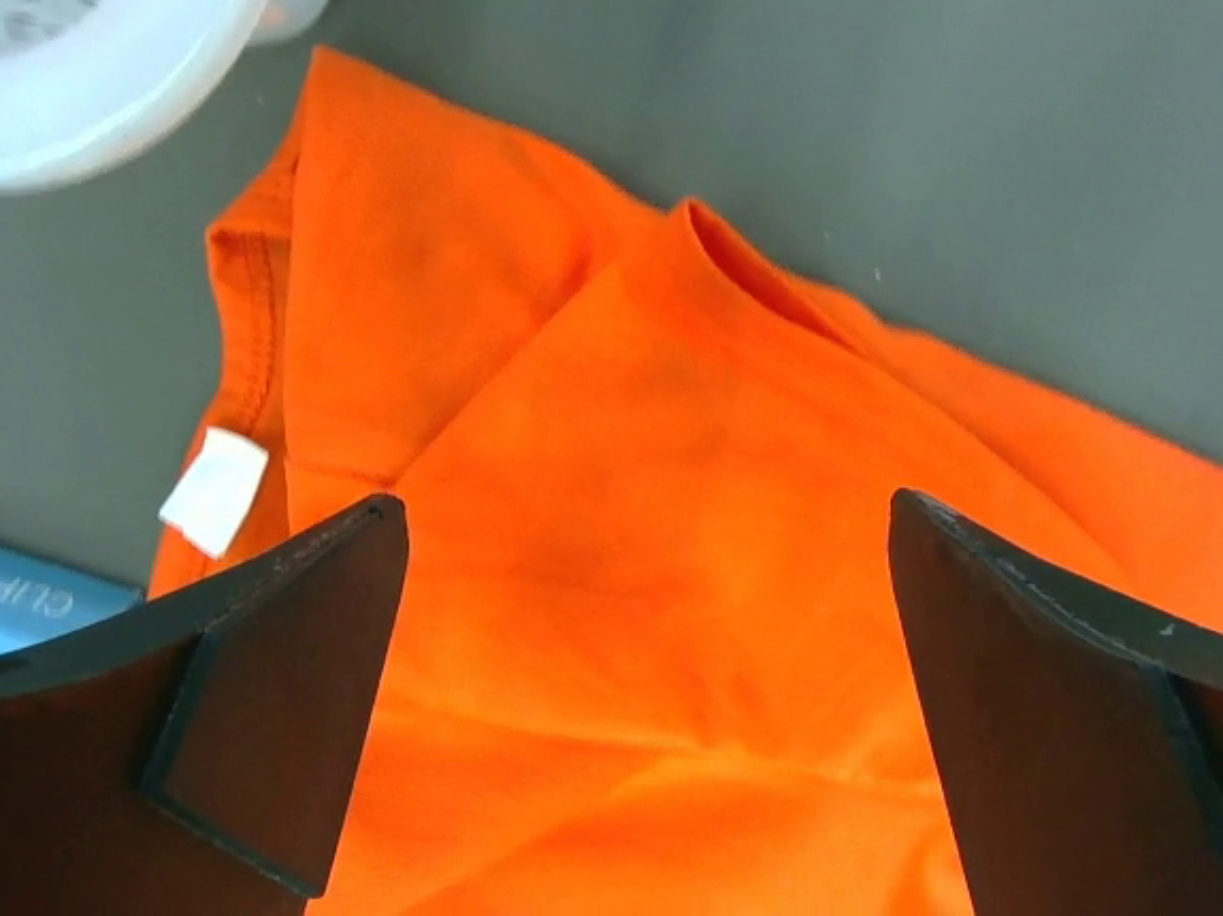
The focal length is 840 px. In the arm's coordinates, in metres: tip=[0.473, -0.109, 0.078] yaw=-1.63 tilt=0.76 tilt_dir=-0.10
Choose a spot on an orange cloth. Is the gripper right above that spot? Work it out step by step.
Orange cloth: pixel (648, 437)
Going straight down, the gripper lands at: (637, 466)
Gap right in the picture ≈ 0.003 m
Gap up in the picture ≈ 0.006 m
Picture right, in the arm's axes = (cos(yaw), sin(yaw)) = (cos(-1.63), sin(-1.63)) = (-0.059, -0.998)
Picture up, in the arm's axes = (-sin(yaw), cos(yaw)) = (0.998, -0.059)
Move = gap right * picture right + gap up * picture up = 0.003 * (-0.059, -0.998) + 0.006 * (0.998, -0.059) = (0.006, -0.003) m
Target = tip + move = (0.473, -0.109) + (0.006, -0.003) = (0.479, -0.112) m
Length of the move = sqrt(0.006^2 + (-0.003)^2) = 0.007 m
Lined up (within 0.02 m)? 0.007 < 0.02, so yes
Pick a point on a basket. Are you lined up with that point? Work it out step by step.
Basket: pixel (99, 9)
Going straight down, the gripper lands at: (637, 466)
Gap right in the picture ≈ -0.063 m
Gap up in the picture ≈ 0.071 m
Picture right, in the arm's axes = (cos(yaw), sin(yaw)) = (cos(-1.63), sin(-1.63)) = (-0.059, -0.998)
Picture up, in the arm's axes = (-sin(yaw), cos(yaw)) = (0.998, -0.059)
Move = gap right * picture right + gap up * picture up = -0.063 * (-0.059, -0.998) + 0.071 * (0.998, -0.059) = (0.075, 0.059) m
Target = tip + move = (0.473, -0.109) + (0.075, 0.059) = (0.548, -0.050) m
Length of the move = sqrt(0.075^2 + 0.059^2) = 0.095 m
Lined up (within 0.02 m)? 0.095 >= 0.02, so no
